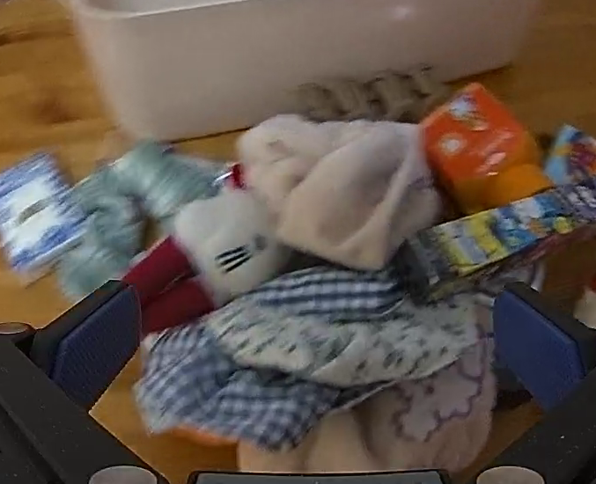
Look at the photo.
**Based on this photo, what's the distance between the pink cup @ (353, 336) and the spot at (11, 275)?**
This photo doesn't show any pink cup.

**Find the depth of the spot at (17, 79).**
Along the camera's viewing axis, the spot at (17, 79) is 0.459 m out.

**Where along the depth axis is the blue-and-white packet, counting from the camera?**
Judging by eye, the blue-and-white packet is 0.384 m from the camera.

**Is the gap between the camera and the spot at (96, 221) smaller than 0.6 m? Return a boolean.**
true

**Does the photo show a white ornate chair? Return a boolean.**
false

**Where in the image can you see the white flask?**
I can't see the white flask here.

